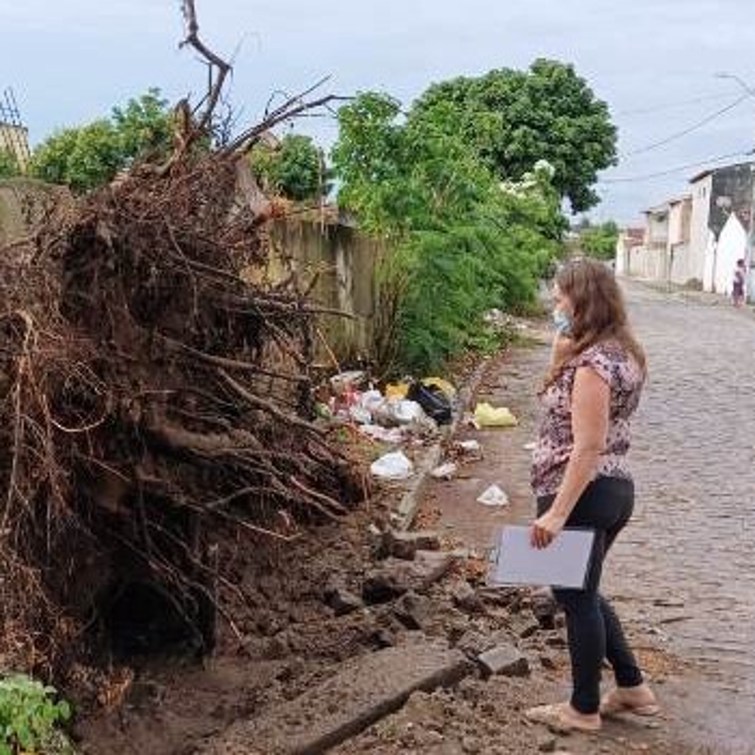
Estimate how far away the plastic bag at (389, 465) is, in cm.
993.8
